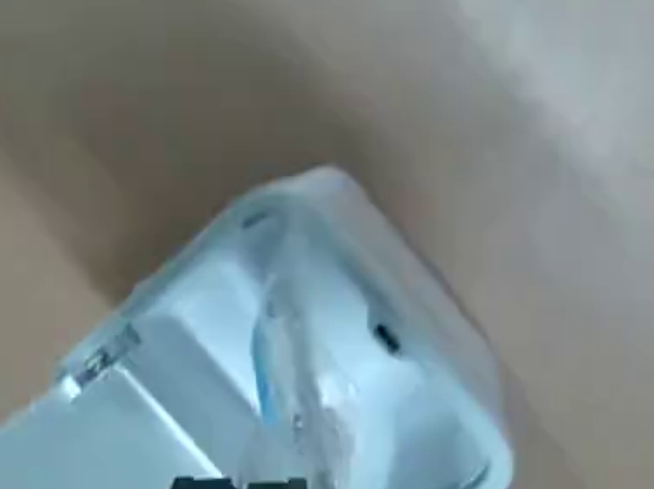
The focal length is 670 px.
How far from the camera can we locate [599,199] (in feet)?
1.09

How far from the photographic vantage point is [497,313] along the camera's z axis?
352 mm

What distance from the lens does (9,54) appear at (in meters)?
0.38

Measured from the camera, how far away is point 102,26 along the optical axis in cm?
36.2

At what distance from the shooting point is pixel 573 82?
0.32 m

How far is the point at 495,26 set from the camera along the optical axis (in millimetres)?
325

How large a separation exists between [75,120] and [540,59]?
0.808 ft

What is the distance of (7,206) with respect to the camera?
0.40 m

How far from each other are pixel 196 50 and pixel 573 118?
19.0 cm

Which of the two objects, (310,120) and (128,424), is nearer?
(128,424)

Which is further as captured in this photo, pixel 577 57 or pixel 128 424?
pixel 577 57

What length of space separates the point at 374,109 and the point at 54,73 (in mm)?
180

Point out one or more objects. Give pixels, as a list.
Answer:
- thin clear glove [303,394]
- bin [424,310]

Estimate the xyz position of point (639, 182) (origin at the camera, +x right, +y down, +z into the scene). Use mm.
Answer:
(146, -28, 327)

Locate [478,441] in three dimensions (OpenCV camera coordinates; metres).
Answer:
(0.057, 0.075, 0.251)

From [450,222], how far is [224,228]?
14.3 cm

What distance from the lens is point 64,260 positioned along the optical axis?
397 millimetres

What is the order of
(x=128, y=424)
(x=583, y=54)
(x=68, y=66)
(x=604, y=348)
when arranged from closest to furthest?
(x=128, y=424) → (x=583, y=54) → (x=604, y=348) → (x=68, y=66)
